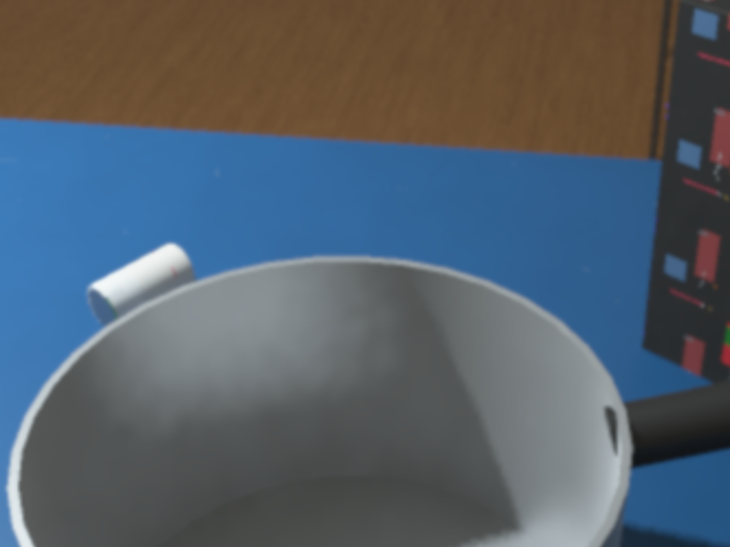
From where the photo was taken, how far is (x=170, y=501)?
0.53m

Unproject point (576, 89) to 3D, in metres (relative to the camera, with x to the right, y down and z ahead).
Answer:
(0.391, -0.339, 2.451)

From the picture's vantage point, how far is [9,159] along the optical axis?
2.661 feet

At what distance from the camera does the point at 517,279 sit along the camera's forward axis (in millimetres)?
680

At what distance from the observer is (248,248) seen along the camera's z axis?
0.72 m

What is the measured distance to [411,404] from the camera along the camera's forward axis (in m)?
0.53

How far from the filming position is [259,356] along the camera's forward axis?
1.701 ft

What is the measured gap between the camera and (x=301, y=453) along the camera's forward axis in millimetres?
551

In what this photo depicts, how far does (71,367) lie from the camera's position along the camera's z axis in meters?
0.46

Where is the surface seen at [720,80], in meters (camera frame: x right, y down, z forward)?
(0.141, -0.076, 0.528)

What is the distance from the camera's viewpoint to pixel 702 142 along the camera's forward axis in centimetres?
54.8

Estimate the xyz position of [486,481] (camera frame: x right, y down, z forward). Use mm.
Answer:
(50, 86, 533)
